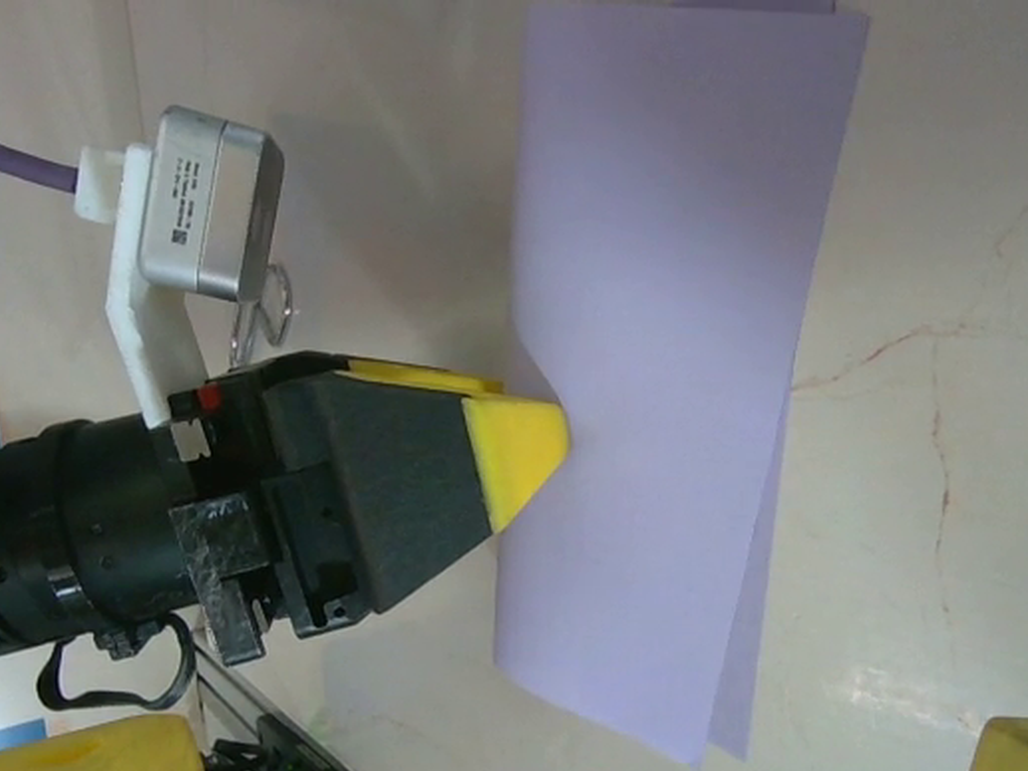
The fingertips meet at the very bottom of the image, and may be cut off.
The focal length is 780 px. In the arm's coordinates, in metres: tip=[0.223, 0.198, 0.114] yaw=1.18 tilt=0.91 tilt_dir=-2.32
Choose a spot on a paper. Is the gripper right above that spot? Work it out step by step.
Paper: pixel (683, 130)
Going straight down, the gripper lands at: (976, 584)
Gap right in the picture ≈ -0.083 m
Gap up in the picture ≈ 0.102 m
Picture right, in the arm's axes = (cos(yaw), sin(yaw)) = (cos(1.18), sin(1.18)) = (0.381, 0.925)
Picture up, in the arm's axes = (-sin(yaw), cos(yaw)) = (-0.925, 0.381)
Move = gap right · picture right + gap up · picture up = -0.083 · (0.381, 0.925) + 0.102 · (-0.925, 0.381) = (-0.126, -0.038) m
Target = tip + move = (0.223, 0.198) + (-0.126, -0.038) = (0.097, 0.160) m
Distance to move = √((-0.126)² + (-0.038)²) = 0.132 m
Lined up (within 0.02 m)? 0.132 ≥ 0.02, so no
